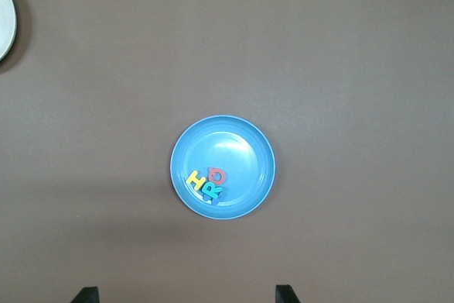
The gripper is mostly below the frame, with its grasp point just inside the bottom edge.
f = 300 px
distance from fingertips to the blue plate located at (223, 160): 0.431 m
